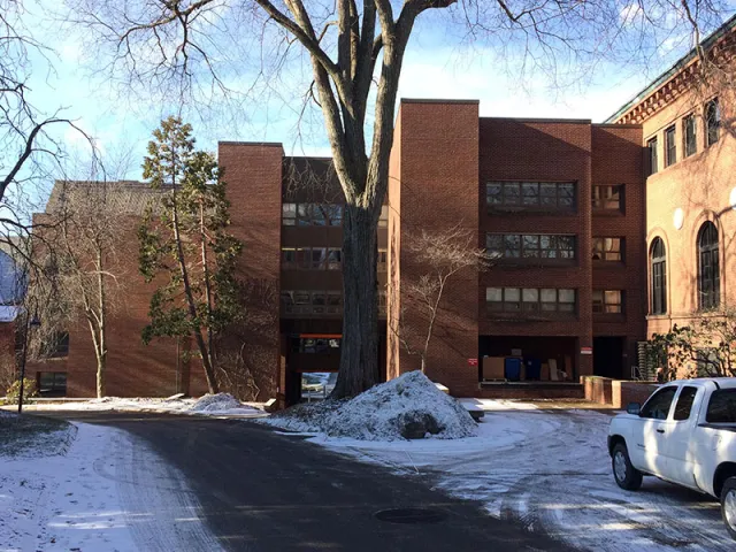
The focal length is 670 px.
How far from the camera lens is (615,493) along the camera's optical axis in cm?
865

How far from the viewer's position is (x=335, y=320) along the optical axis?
39.4 m

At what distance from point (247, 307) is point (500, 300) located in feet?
46.9

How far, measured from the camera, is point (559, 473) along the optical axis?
1027 cm

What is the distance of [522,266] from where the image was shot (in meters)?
34.2

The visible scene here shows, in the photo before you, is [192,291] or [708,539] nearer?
[708,539]

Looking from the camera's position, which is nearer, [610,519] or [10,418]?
[610,519]

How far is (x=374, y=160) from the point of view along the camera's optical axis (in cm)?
1650

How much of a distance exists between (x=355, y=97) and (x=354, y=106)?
27 centimetres

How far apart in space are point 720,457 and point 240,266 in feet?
110

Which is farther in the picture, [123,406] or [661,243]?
[661,243]

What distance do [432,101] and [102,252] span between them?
1907 centimetres

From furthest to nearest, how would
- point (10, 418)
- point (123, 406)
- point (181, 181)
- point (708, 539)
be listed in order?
point (181, 181), point (123, 406), point (10, 418), point (708, 539)

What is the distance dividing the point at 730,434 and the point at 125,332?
3735cm

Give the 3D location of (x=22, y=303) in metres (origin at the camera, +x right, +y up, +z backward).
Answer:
(-7.87, -0.62, -15.17)

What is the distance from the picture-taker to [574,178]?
34.2 m

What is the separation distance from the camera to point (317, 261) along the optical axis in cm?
3916

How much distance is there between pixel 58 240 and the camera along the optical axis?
575 inches

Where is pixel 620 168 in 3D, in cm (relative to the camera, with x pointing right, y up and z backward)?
(1328, 566, -3506)

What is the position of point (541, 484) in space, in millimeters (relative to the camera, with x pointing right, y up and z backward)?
(2412, -2909, -9289)

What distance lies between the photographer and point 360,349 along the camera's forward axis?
1645 centimetres

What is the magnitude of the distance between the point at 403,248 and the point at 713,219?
13761 mm

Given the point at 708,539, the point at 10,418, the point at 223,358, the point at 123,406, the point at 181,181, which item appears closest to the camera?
the point at 708,539
